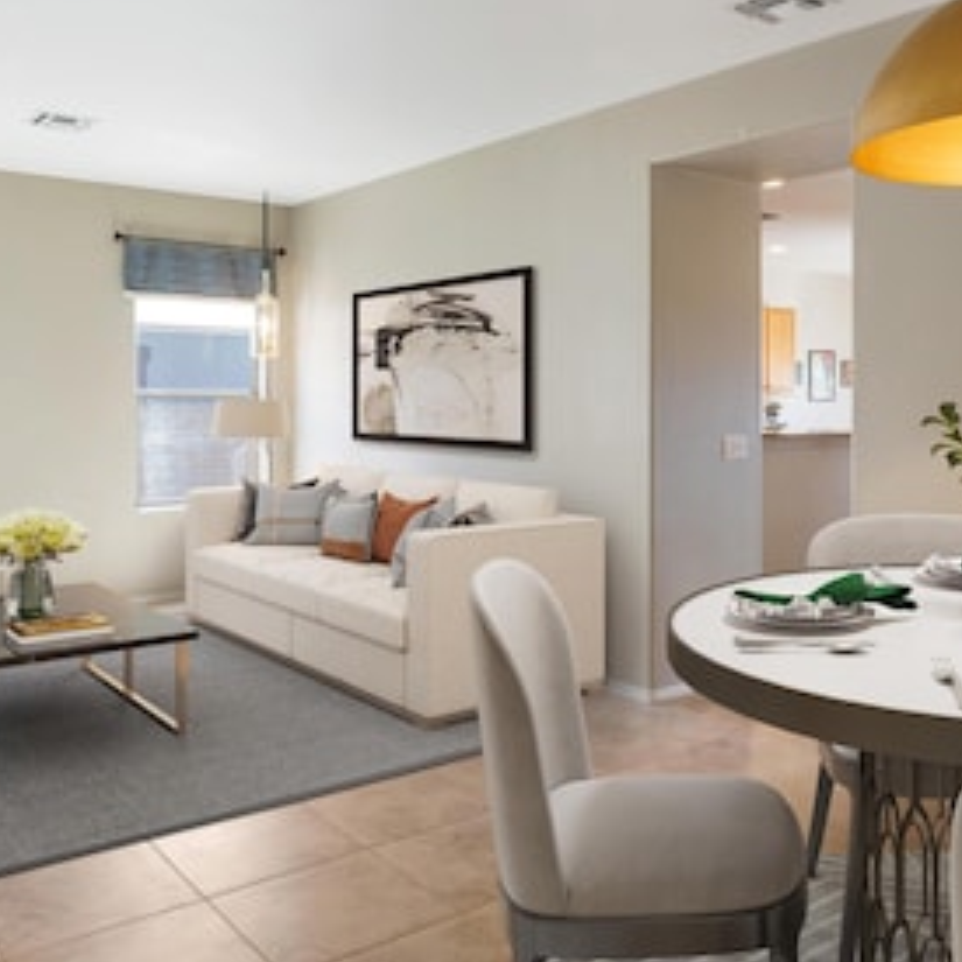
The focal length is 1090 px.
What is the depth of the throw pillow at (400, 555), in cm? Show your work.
Edge pixels: (454, 498), (391, 584)
Actual size ≈ 46.9 cm
Size in the image = √((454 − 391)² + (584 − 498)²) = 107 px
Depth = focal length × actual size ÷ size in the image = 1090 × 46.9 ÷ 107 = 477.8 cm
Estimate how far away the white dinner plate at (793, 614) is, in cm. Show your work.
Edge pixels: (724, 611), (875, 623)
Actual size ≈ 25.8 cm
Size in the image = √((875 − 724)² + (623 − 611)²) = 151 px
Depth = focal length × actual size ÷ size in the image = 1090 × 25.8 ÷ 151 = 186.2 cm
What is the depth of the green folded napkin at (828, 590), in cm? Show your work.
Edge pixels: (735, 592), (913, 596)
Actual size ≈ 34.1 cm
Size in the image = √((913 − 735)² + (596 − 592)²) = 178 px
Depth = focal length × actual size ÷ size in the image = 1090 × 34.1 ÷ 178 = 208.8 cm
